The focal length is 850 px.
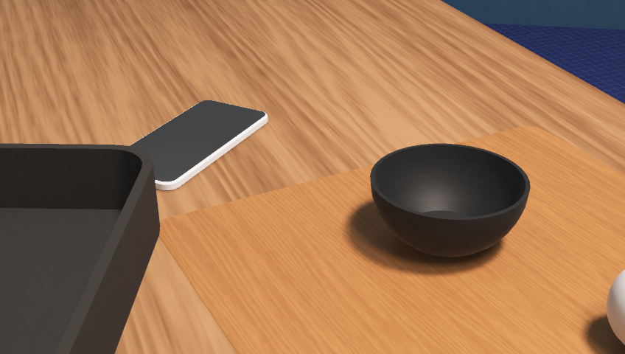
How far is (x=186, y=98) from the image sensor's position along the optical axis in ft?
2.75

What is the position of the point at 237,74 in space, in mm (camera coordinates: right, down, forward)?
(-79, -109, 893)

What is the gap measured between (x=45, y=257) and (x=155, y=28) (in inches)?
19.71

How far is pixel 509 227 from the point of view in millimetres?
561

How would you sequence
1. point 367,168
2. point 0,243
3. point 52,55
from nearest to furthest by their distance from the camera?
1. point 0,243
2. point 367,168
3. point 52,55

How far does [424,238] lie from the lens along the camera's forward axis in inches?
21.82

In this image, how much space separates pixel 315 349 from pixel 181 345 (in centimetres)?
8.1

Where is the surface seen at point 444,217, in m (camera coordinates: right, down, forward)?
(0.084, 0.026, 0.540)

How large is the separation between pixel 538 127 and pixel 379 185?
234 millimetres

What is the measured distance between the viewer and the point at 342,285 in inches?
22.02

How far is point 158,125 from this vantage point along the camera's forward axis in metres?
0.78

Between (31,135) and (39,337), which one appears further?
(31,135)

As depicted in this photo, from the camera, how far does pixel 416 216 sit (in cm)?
54.6

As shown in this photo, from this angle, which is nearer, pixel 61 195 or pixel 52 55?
pixel 61 195

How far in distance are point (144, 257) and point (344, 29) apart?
0.53 meters

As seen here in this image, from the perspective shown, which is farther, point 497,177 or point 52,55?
point 52,55

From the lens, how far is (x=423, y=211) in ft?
2.07

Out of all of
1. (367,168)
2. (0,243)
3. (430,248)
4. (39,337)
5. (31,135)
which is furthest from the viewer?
(31,135)

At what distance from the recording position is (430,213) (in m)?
0.63

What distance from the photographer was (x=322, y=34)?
3.287ft

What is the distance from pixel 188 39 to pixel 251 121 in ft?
0.87

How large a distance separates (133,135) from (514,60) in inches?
16.57

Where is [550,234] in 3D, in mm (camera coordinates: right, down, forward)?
(172, 41, 612)
